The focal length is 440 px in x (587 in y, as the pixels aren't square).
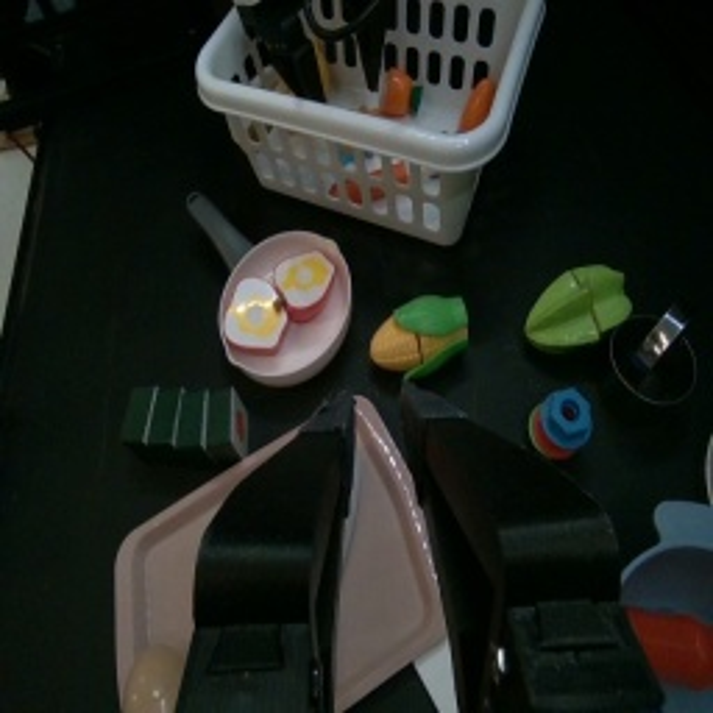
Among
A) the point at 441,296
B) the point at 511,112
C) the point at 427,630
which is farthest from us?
the point at 441,296

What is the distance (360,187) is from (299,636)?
1.190 feet

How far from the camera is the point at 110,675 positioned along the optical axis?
30.3 centimetres

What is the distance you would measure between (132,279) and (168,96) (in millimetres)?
249

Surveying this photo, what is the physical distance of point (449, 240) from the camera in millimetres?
399

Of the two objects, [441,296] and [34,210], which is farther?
[34,210]

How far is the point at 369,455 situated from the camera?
0.338 meters

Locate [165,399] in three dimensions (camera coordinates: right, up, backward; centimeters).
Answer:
(-15.5, -2.7, -35.0)

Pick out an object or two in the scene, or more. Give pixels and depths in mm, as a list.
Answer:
- pink board (168, 580): 324 mm

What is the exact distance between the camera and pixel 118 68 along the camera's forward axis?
2.026 ft

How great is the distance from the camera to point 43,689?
0.306 meters

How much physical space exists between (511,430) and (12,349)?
489 millimetres

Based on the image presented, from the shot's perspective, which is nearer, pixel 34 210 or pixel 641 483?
pixel 641 483

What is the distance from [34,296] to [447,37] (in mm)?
489

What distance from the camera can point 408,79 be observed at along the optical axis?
457 mm

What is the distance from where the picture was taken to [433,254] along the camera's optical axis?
1.345ft

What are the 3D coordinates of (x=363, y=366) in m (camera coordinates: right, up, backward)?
(0.004, -0.007, -0.374)

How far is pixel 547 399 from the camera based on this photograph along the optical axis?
309mm
